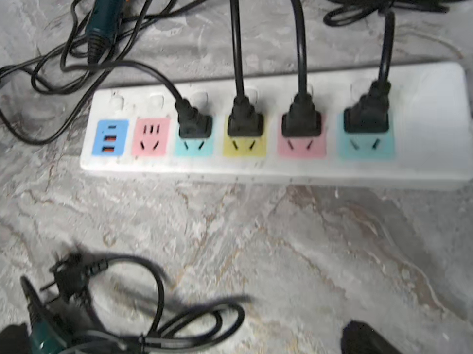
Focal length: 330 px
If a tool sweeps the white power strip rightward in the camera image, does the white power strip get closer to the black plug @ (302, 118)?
Yes.
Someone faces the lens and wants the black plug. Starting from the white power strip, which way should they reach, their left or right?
Left.
